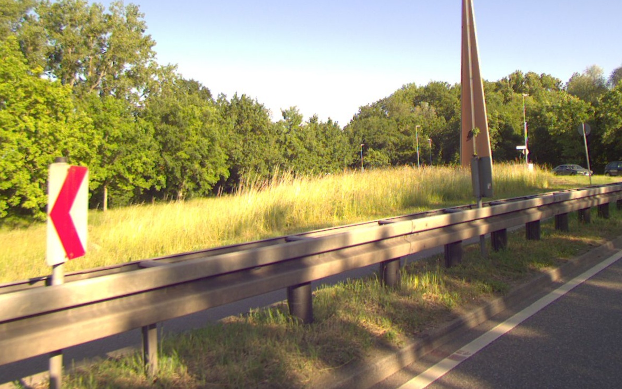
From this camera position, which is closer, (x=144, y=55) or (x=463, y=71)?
(x=463, y=71)

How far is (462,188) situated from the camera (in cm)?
1886

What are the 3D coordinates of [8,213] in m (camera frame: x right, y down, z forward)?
(-27.48, 1.62, 46.94)

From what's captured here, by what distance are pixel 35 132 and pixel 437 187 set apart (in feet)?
121

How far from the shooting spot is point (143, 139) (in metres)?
52.9

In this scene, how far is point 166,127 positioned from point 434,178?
151ft

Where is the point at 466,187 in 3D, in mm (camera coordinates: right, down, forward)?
(5539, -272, 18981)

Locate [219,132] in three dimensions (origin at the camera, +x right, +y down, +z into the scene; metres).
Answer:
(-10.81, -7.02, 60.92)

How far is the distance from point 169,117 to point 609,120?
54.9 meters

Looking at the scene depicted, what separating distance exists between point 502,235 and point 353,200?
6272 mm

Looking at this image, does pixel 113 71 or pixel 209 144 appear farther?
pixel 113 71

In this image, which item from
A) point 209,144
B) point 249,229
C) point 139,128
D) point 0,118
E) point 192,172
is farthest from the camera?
point 192,172

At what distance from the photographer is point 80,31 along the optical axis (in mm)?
70227

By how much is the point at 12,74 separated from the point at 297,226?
3544 cm

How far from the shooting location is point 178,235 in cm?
1050

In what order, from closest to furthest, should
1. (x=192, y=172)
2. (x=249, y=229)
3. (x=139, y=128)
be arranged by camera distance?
(x=249, y=229)
(x=139, y=128)
(x=192, y=172)

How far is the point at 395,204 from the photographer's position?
15.7 meters

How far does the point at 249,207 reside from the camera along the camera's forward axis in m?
11.2

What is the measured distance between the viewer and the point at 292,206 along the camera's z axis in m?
12.1

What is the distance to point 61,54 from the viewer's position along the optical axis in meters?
69.6

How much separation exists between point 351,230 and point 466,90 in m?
22.8

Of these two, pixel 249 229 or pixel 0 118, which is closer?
pixel 249 229

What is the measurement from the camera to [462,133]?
31.3 meters
